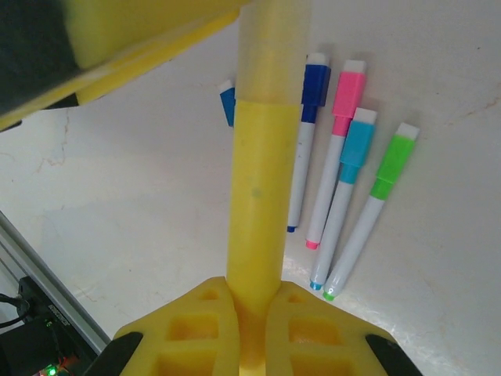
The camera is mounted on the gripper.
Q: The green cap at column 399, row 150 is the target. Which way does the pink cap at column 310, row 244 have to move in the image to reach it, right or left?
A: right
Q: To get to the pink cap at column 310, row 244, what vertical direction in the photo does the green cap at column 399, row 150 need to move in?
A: down
